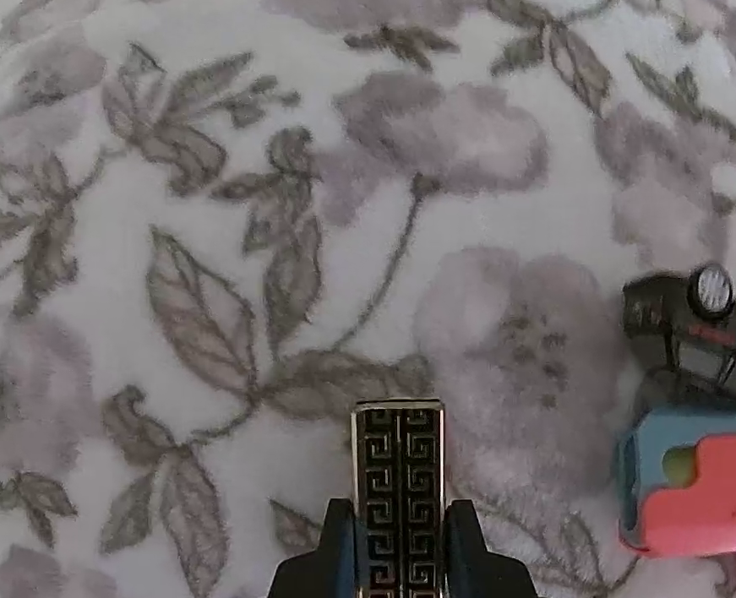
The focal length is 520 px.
Verify: the upturned black toy car at [727, 335] has smaller depth from the camera than the floral blanket at [229, 183].
[a] Yes [b] No
Answer: a
Depth reading at the pink-and-blue case at [727, 491]?
[a] 3.7 cm [b] 10.2 cm [c] 2.3 cm [d] 6.2 cm
Answer: b
Tell me how far it is between the upturned black toy car at [727, 335] and the pink-and-blue case at [727, 491].
[a] 2.7 cm [b] 4.0 cm [c] 1.8 cm
Answer: b
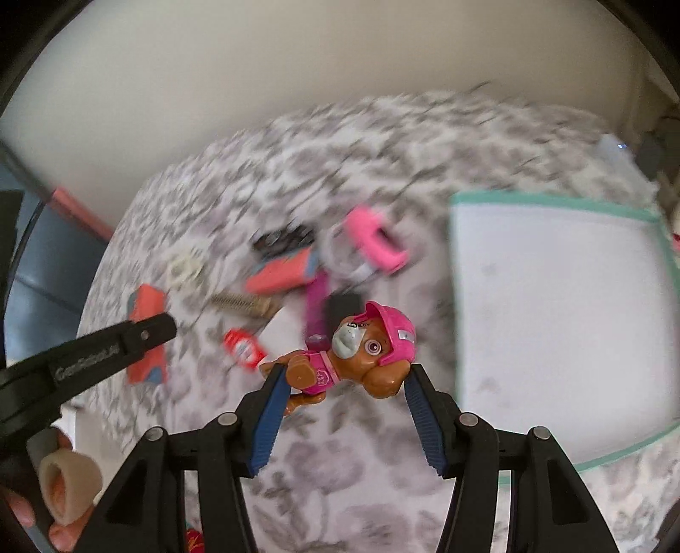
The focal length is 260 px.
Verify: the empty tray at [553, 298] has smaller depth from the camera than the pup toy at [361, 357].
[a] Yes [b] No
Answer: b
Depth reading at the spot at [256, 154]?
[a] 27.1 cm [b] 39.9 cm
Answer: b
Tell me how far it is between the pup toy at [361, 357] and the empty tray at [553, 298].
[a] 8.8 cm [b] 18.5 cm
Answer: b
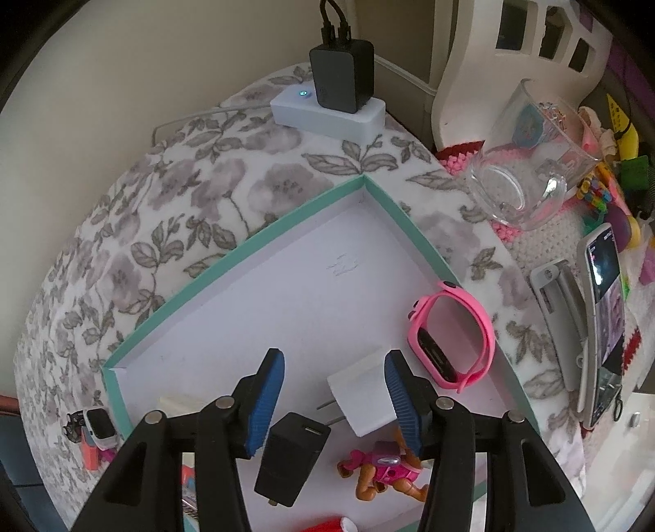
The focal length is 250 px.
Verify: the spot at [182, 391] has smaller depth from the camera than the white plug at [362, 397].
[a] Yes [b] No
Answer: b
Depth reading at the spot at [352, 84]?
[a] 15.4 cm [b] 25.9 cm [c] 5.4 cm [d] 9.1 cm
Answer: a
Tell me how far it is between the spot at [236, 181] and the white plug at [362, 397].
[a] 11.1 cm [b] 21.7 cm
Answer: b
